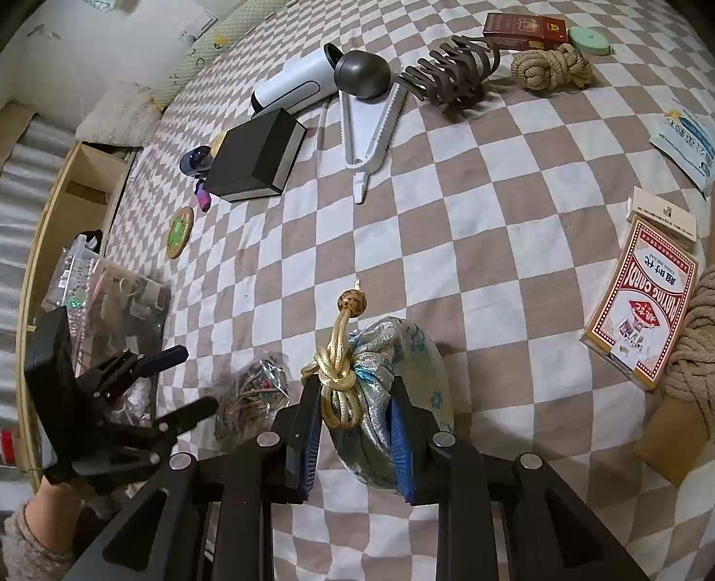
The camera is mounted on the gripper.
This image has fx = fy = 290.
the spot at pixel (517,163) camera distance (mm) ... 180
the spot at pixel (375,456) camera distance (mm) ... 97
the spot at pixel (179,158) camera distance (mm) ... 564
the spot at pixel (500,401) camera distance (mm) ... 153
